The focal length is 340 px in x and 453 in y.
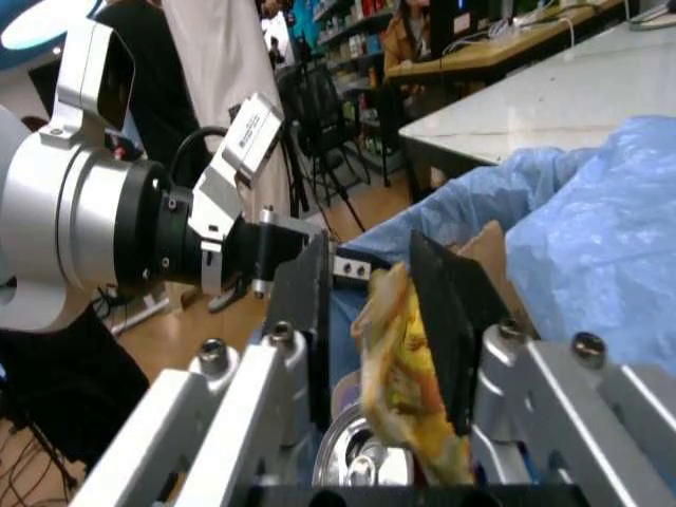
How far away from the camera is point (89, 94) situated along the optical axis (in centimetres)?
25.9

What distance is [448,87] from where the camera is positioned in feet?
5.82

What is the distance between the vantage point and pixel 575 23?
1.43 m

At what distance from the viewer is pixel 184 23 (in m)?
1.15

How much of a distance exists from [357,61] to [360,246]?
3.46 metres

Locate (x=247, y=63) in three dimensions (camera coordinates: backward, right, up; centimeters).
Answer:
(-122.6, -31.6, 51.3)

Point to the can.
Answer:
(359, 465)

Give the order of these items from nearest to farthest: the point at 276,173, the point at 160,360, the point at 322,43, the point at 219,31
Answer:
the point at 219,31
the point at 276,173
the point at 160,360
the point at 322,43

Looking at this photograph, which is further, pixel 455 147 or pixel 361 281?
pixel 455 147

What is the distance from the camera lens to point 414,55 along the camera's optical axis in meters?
2.18

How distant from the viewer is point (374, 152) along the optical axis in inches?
129.29

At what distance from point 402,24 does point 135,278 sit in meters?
2.38

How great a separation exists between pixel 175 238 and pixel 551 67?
0.88 metres

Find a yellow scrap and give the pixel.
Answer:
[394, 364]

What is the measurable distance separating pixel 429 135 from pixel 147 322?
239.1cm

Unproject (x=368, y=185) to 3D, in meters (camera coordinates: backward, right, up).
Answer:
(-3.035, 0.288, 0.459)

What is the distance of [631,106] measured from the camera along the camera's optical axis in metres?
0.48

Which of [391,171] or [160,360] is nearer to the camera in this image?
[160,360]

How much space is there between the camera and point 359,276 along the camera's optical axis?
0.24 m
